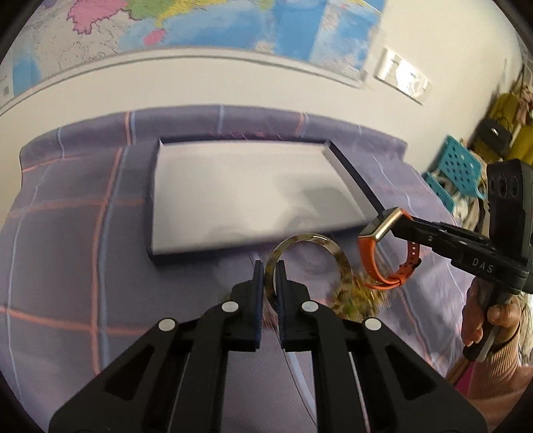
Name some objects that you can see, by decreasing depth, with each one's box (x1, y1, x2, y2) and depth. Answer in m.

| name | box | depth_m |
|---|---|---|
| white wall socket | [375, 48, 432, 104] | 0.333 |
| white box with dark rim | [146, 139, 383, 258] | 0.237 |

